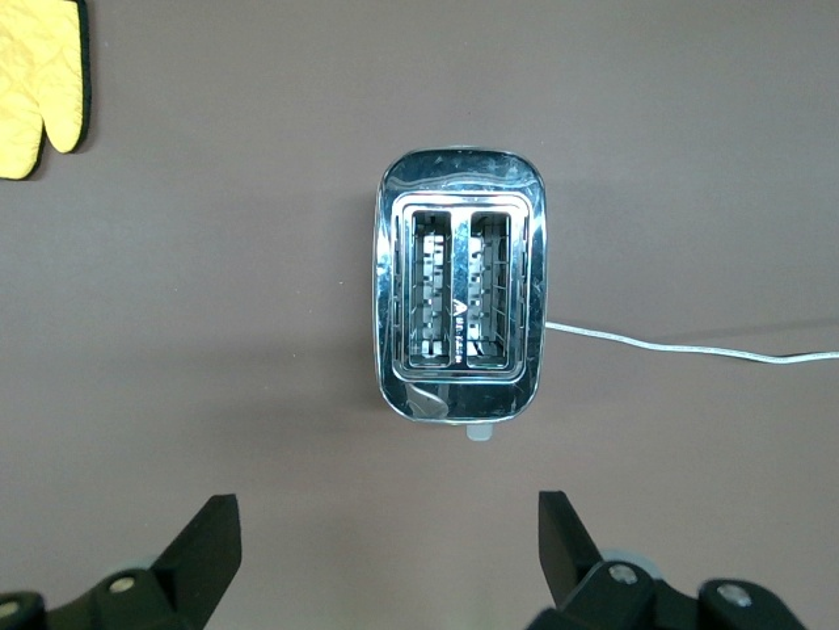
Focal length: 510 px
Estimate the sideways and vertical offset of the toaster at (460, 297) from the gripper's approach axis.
48mm to the right, 43mm up

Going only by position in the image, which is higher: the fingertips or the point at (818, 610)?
the fingertips

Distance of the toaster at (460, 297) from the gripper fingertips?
around 304mm

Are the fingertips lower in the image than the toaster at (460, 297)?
yes

